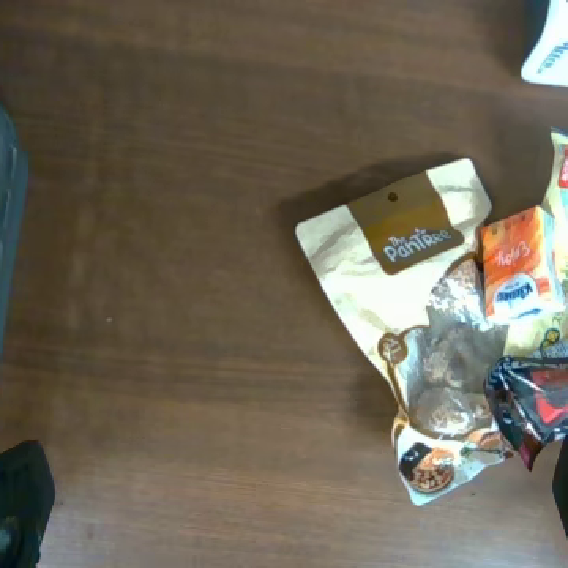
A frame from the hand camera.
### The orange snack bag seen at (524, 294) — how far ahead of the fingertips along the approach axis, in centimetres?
24.1

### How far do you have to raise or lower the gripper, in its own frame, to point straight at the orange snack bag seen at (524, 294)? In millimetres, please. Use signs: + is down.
88

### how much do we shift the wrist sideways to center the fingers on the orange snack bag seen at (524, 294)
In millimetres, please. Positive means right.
149

